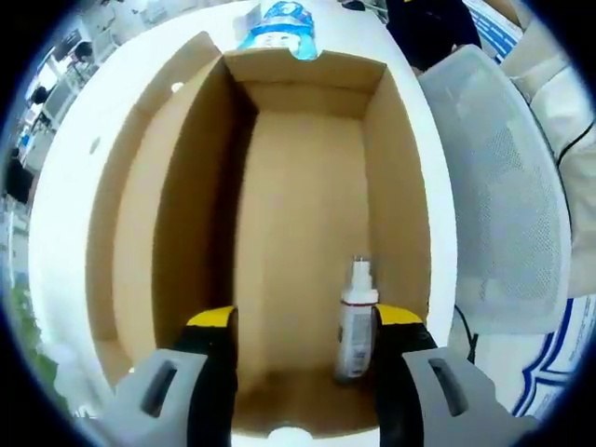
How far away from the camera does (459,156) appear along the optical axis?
0.231 meters

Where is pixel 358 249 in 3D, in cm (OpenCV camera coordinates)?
(5.1, 2.6, 18.0)

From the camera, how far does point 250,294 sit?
163mm

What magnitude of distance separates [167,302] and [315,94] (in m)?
0.222

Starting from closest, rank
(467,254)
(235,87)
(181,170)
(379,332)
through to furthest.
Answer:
(379,332) < (181,170) < (235,87) < (467,254)

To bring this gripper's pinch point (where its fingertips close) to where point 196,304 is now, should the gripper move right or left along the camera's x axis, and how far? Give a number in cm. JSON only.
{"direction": "left", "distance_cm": 7.9}

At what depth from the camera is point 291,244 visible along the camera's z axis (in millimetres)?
175

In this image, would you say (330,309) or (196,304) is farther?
(330,309)

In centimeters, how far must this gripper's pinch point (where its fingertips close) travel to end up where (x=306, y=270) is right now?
4.8

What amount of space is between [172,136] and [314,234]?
0.141 m

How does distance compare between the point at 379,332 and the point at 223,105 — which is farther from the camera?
the point at 223,105

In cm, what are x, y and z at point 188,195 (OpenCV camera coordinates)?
(-8.0, -1.8, 11.8)

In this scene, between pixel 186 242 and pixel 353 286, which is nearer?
pixel 186 242

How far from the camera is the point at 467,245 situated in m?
0.199

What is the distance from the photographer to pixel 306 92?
0.174 m

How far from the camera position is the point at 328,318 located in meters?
0.164

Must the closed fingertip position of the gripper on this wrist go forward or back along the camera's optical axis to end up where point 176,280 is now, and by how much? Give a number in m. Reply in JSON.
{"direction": "back", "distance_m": 0.022}

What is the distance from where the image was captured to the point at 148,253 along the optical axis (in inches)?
3.22

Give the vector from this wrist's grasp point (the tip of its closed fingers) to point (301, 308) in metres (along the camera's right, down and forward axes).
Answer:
(-0.001, 0.028, 0.040)

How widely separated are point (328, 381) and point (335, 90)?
29.5cm

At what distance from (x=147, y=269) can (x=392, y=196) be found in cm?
17.3

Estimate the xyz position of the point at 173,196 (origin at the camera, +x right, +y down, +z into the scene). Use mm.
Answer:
(-81, -15, 101)

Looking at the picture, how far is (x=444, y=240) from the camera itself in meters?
0.192

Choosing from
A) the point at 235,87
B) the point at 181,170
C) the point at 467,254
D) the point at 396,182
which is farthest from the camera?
the point at 467,254

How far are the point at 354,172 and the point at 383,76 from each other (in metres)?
0.106

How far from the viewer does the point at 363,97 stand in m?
0.173

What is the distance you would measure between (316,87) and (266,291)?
0.203 m
